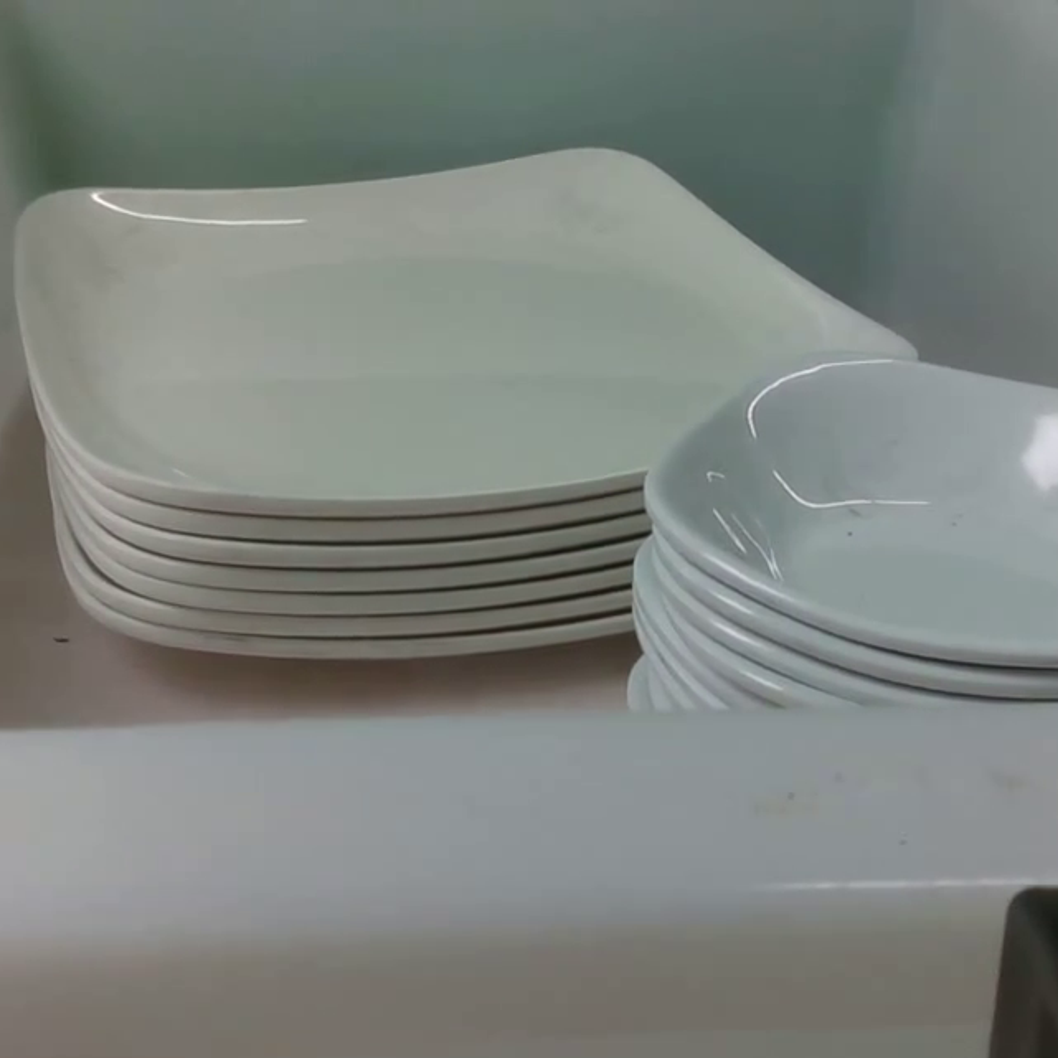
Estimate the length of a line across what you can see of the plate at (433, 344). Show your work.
Physical size ≈ 23.5 cm
Edge pixels: (30, 371), (842, 305)
Size in pixels = √((842 - 30)² + (371 - 305)²) = 815 px
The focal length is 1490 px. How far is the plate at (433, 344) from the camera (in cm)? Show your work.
Distance = focal length × physical size / size in pixels = 1490 × 23.5 / 815 = 43.0 cm
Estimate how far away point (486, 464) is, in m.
0.388
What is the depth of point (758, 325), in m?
0.461
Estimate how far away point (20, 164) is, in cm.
53.5
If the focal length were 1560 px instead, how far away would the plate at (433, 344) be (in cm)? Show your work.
Distance = focal length × physical size / size in pixels = 1560 × 23.5 / 815 = 45.0 cm
